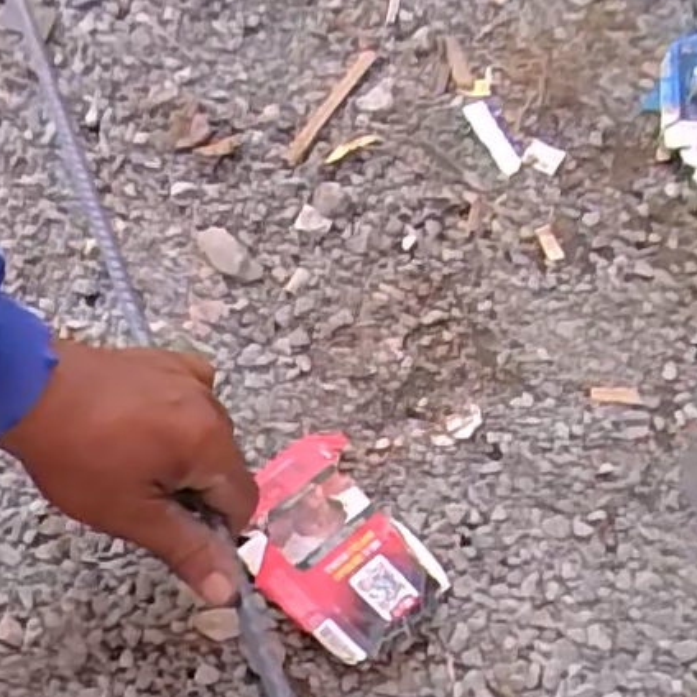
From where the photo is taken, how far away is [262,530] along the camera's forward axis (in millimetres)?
495

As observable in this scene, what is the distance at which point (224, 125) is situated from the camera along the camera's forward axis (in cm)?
63.4

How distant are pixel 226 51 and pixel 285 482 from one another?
1.056ft

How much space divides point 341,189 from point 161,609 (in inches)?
11.16

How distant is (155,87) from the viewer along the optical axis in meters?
0.635

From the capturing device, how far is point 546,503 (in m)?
0.526

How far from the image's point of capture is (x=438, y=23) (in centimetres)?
70.3

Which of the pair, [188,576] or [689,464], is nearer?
[188,576]

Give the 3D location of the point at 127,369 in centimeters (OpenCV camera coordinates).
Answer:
(-9.3, 0.9, 40.3)

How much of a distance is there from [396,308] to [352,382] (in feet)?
0.186

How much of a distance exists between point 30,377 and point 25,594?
16.1 centimetres

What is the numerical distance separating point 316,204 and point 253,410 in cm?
14.6

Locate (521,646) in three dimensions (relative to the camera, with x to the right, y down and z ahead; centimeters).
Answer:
(8.8, 15.1, 48.7)

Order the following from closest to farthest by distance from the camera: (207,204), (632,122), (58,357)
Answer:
(58,357) → (207,204) → (632,122)

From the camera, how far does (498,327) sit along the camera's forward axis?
583 millimetres

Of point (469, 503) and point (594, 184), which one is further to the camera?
point (594, 184)

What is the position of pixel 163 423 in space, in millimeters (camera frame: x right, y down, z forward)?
(-75, 30, 390)

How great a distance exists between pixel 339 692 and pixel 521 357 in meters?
0.222

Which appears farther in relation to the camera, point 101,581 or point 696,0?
point 696,0

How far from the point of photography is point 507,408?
0.556m

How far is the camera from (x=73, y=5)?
669 mm

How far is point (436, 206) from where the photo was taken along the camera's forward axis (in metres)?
0.618

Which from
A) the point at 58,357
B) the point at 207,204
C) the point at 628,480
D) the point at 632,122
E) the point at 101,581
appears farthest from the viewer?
the point at 632,122
